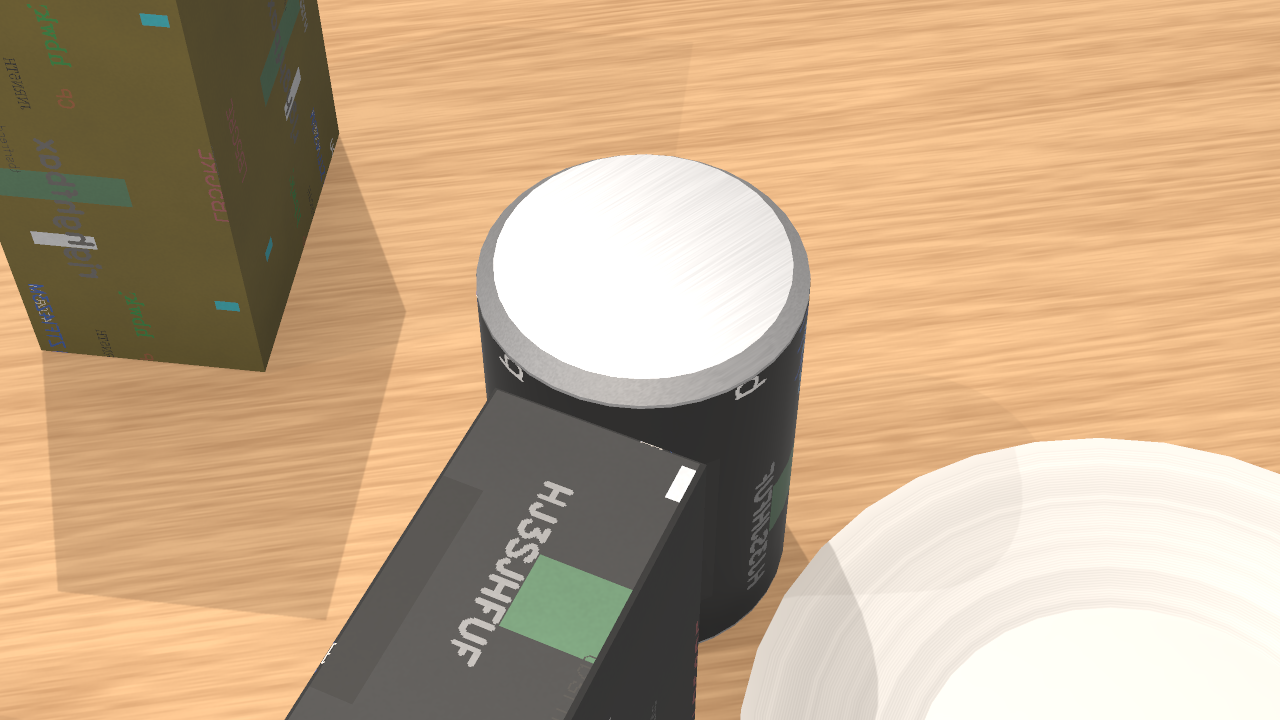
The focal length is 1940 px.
1. Estimate the distance between the camera and the can located at (662, 336). Use mm. Use a full sentence.
The depth of the can located at (662, 336) is 414 millimeters.
2. Estimate the distance between the camera and the point at (724, 626). Use mm. Use a full sentence.
The depth of the point at (724, 626) is 488 millimeters.
3. Estimate the distance between the camera and the point at (346, 136). Use mm. Use a full sentence.
The depth of the point at (346, 136) is 607 millimeters.
